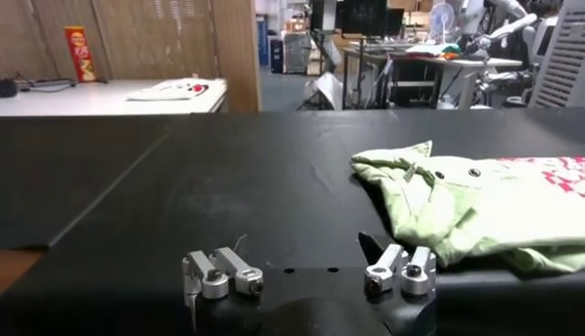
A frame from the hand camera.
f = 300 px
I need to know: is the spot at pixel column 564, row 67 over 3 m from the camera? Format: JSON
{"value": false}

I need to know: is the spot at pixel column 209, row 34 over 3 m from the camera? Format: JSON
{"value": false}

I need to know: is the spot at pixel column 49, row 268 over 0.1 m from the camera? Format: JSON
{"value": true}

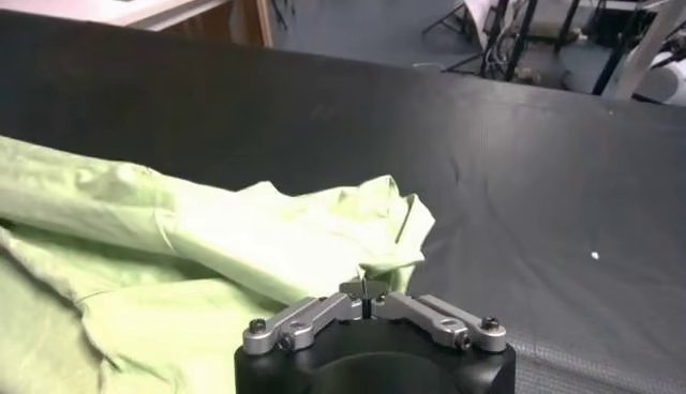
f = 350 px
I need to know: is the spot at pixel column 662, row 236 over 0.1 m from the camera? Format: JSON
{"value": true}

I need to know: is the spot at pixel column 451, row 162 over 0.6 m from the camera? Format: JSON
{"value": false}

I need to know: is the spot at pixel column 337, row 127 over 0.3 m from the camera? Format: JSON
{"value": true}

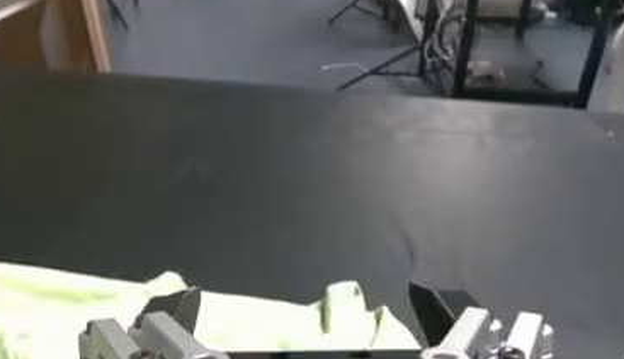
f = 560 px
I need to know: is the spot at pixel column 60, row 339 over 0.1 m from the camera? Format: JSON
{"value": true}

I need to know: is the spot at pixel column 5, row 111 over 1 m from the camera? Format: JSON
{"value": false}

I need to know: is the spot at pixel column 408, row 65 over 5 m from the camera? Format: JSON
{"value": false}

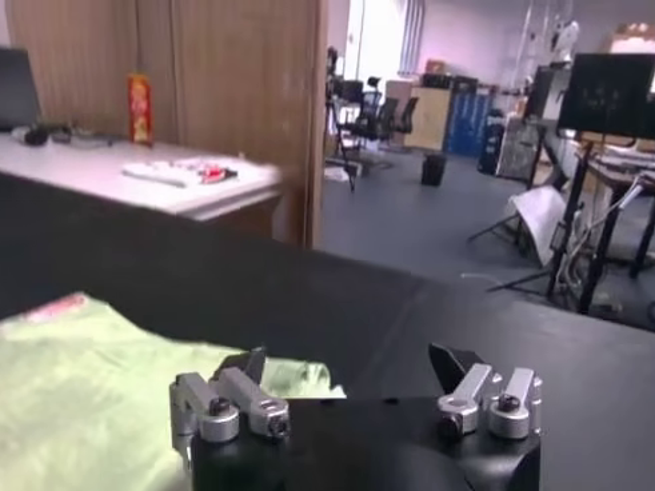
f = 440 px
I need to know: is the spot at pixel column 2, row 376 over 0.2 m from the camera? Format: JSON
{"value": true}

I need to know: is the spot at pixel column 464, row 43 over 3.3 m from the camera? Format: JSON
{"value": true}

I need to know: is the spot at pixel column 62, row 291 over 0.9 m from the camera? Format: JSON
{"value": false}

